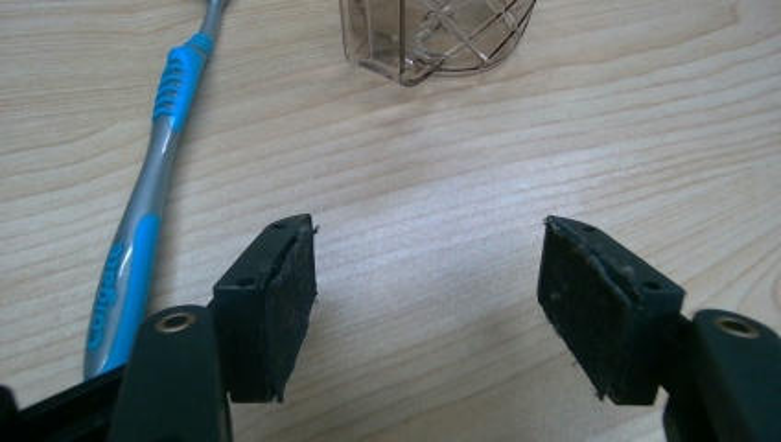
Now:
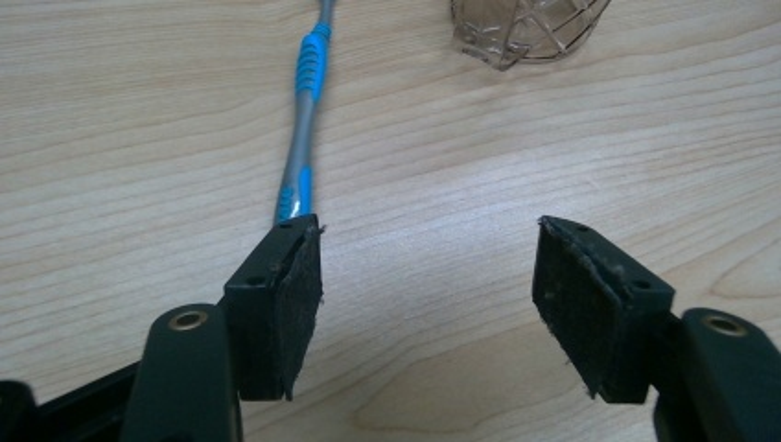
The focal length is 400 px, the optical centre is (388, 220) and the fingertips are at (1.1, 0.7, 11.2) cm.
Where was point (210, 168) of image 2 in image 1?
[35, 217]
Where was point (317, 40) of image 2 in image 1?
[186, 54]
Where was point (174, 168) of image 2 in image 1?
out of view
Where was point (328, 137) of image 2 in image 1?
[196, 172]
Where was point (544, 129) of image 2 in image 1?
[462, 155]
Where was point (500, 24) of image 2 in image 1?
[404, 32]
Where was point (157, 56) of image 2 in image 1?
out of view
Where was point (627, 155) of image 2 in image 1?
[559, 183]
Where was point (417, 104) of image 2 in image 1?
[311, 128]
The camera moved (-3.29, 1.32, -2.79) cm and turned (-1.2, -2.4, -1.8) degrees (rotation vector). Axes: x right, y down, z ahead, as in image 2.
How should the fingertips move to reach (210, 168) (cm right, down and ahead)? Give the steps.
Same point in image 1: (35, 217)
Lens distortion: small
Corrected for the turn = (35, 217) rotated by (1.2, 2.4, 1.8) degrees = (64, 198)
Disparity in x = 64 - 210 = -146 px
Pixels from centre = 64 - 388 = -324 px
Depth = (focal length × move right - pixels from centre × move ahead) / disparity = (400 × (-3.29) - (-324) × (-2.79)) / (-146) = (-1316 - 903.96) / (-146) = -2219.96 / (-146) = 15.2 cm
Right of the camera = (x - centre x) × depth / focal length = (210 - 388) × 15.2 / 400 = -6.8 cm
Down from the camera = (y - centre y) × depth / focal length = (168 - 220) × 15.2 / 400 = -2.0 cm
Offset = (right, down, depth) - fingertips = (-6.8, -2.0, 15.2) - (1.1, 0.7, 11.2) = (-7.9, -2.7, 4.0) cm
Would the fingertips close on that exact spot? no
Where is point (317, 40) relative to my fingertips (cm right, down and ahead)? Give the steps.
Same point in image 1: (186, 54)
Lens distortion: small
Corrected for the turn = (186, 54) rotated by (1.2, 2.4, 1.8) degrees = (210, 42)
Disparity in x = 210 - 317 = -107 px
Pixels from centre = 210 - 388 = -178 px
Depth = (focal length × move right - pixels from centre × move ahead) / disparity = (400 × (-3.29) - (-178) × (-2.79)) / (-107) = (-1316 - 496.62) / (-107) = -1812.62 / (-107) = 16.9 cm
Right of the camera = (x - centre x) × depth / focal length = (317 - 388) × 16.9 / 400 = -3.0 cm
Down from the camera = (y - centre y) × depth / focal length = (40 - 220) × 16.9 / 400 = -7.6 cm
Offset = (right, down, depth) - fingertips = (-3.0, -7.6, 16.9) - (1.1, 0.7, 11.2) = (-4.1, -8.3, 5.7) cm
Would the fingertips close on that exact spot? no
